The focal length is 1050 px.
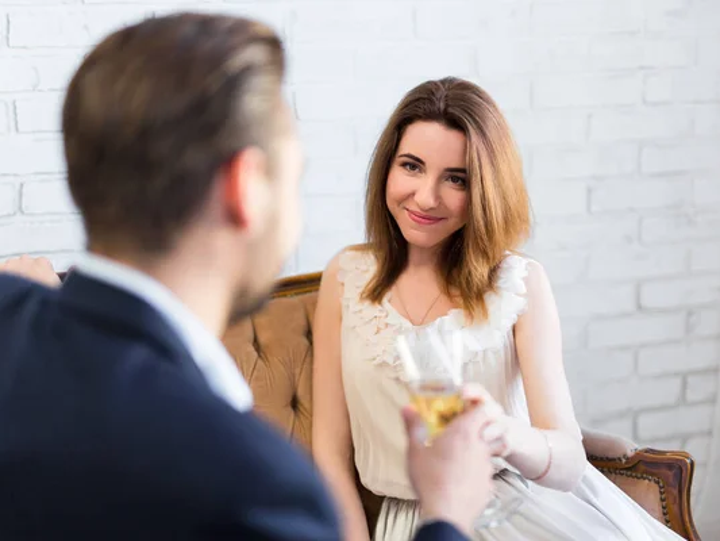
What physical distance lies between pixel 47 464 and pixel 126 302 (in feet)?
0.48

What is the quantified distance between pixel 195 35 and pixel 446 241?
1.22 metres

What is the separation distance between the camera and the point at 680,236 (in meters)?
2.96

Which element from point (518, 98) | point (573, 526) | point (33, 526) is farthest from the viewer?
point (518, 98)

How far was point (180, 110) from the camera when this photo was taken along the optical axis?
87 centimetres

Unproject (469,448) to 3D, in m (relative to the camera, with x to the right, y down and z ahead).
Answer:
(0.12, 0.20, 1.17)

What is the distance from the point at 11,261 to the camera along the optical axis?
68.8 inches

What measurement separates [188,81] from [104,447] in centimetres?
30

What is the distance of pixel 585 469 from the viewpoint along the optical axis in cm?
204

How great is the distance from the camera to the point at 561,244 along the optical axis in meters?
2.81

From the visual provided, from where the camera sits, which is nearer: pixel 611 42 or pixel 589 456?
pixel 589 456

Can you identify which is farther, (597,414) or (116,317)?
(597,414)

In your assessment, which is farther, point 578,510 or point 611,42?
point 611,42

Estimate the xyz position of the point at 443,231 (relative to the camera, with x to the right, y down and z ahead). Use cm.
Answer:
(16, -7, 198)

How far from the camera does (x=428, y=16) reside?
254cm

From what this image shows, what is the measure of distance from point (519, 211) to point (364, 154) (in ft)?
2.00

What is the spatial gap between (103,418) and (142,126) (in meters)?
0.24

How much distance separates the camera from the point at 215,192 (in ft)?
2.96

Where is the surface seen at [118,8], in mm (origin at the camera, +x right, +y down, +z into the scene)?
(-518, -560, 2258)

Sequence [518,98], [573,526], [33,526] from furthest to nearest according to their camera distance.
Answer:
[518,98]
[573,526]
[33,526]

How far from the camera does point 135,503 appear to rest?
0.77 meters

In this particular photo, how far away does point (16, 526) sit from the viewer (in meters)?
0.81

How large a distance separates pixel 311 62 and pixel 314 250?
443 millimetres
